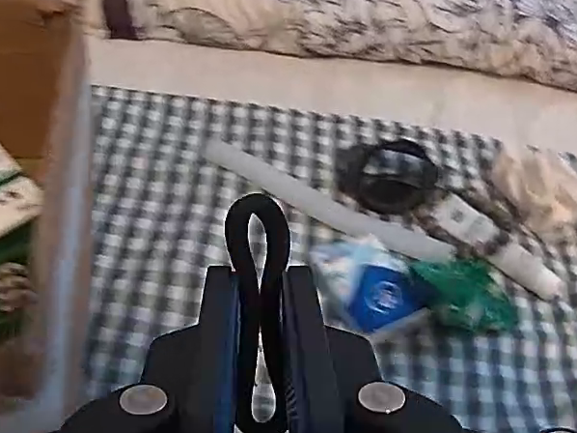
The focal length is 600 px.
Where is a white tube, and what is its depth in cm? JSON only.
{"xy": [392, 237], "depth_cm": 42.3}
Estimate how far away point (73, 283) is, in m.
0.274
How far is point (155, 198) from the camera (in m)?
0.450
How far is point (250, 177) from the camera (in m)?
0.464
